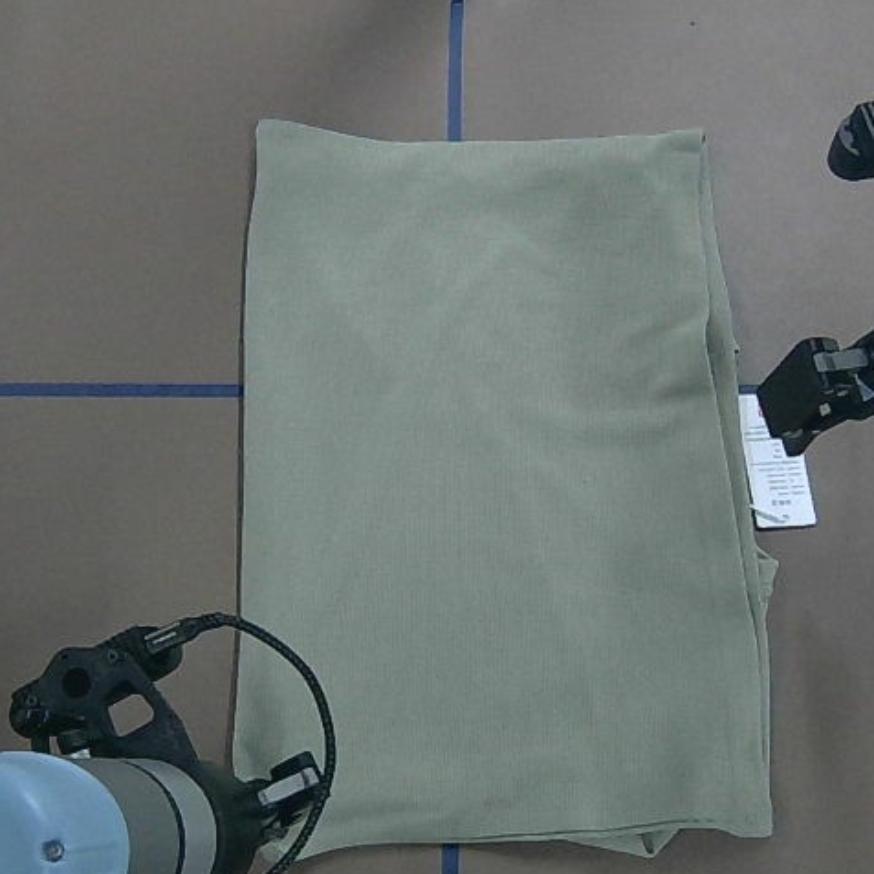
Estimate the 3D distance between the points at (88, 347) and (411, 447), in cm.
24.4
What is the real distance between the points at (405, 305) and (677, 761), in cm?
37.8
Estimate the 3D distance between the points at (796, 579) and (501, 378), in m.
0.245
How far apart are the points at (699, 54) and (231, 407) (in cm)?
46.9
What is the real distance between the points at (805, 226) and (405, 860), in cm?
54.3
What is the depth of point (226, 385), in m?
0.900
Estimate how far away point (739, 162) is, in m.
0.973
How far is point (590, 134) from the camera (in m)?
0.980
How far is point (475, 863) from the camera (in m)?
0.787
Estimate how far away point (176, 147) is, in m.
0.977
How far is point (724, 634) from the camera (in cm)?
83.0
